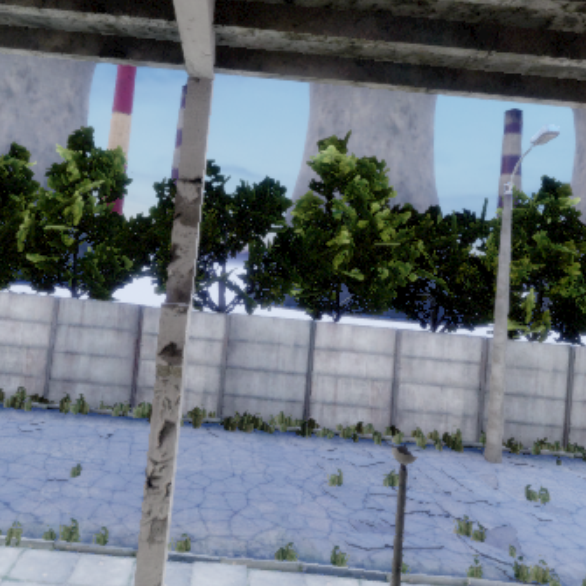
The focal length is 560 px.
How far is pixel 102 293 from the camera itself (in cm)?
2197

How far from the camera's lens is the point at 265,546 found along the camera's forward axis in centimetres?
1164

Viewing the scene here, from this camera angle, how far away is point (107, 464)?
1469 cm

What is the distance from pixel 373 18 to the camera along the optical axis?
5594 mm

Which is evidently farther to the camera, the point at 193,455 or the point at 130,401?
the point at 130,401

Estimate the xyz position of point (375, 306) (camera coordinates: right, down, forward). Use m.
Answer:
(3.35, 0.43, 24.63)

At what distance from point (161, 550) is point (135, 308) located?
1385 centimetres

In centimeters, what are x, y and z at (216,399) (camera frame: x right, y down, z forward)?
(-279, 359, 1990)

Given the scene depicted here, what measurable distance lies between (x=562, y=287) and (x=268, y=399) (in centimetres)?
1288

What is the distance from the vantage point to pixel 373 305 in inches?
960

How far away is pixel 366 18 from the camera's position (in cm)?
559

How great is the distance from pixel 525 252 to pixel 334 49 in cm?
2067

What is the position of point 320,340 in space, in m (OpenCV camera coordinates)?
(0.86, 1.53, 20.30)

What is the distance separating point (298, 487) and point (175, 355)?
9.79 m

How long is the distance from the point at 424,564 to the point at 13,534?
777cm

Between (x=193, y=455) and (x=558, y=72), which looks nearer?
(x=558, y=72)

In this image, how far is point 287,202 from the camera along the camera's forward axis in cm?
2278

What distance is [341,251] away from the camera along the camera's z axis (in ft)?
69.1

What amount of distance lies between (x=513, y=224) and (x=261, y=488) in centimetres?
1709

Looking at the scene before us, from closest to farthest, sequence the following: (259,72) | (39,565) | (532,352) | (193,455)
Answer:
(259,72), (39,565), (193,455), (532,352)

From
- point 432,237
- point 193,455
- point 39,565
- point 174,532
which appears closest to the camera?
point 39,565

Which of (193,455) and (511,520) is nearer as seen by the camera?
(511,520)

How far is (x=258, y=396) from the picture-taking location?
20.1 m
